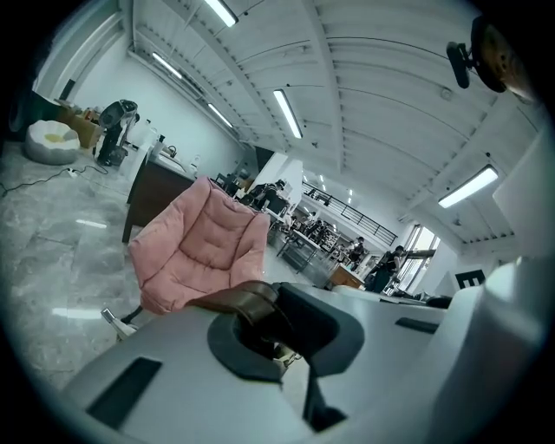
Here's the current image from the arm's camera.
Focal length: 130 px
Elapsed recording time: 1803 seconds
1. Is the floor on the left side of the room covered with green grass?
No, it is a grey, shiny floor.
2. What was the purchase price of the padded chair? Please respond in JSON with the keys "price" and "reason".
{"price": null, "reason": "The purchase price cannot be determined from the photo."}
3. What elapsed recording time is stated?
1803 seconds
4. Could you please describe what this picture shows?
A tilted wide-angle view of a large, bright indoor workspace shows a pink padded chair near the camera, with desks, equipment and long ceiling lights beyond it.
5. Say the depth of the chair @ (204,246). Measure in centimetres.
77 centimetres
